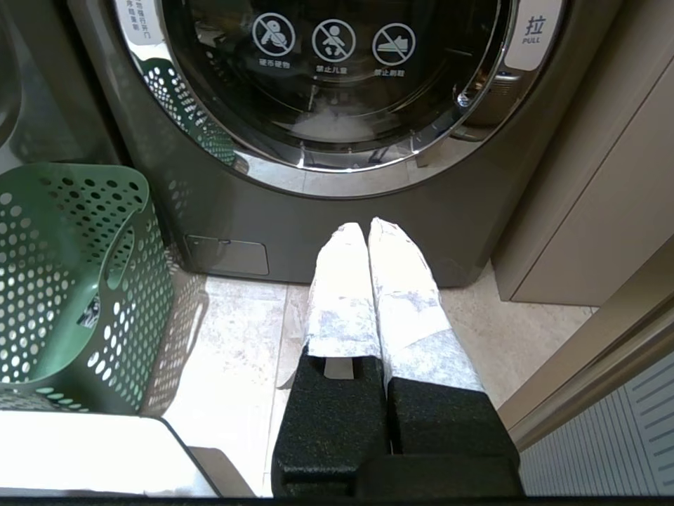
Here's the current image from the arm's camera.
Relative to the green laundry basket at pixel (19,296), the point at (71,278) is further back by 14 centimeters.
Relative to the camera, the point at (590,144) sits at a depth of 68 centimeters.
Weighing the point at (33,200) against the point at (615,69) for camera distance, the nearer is the point at (615,69).
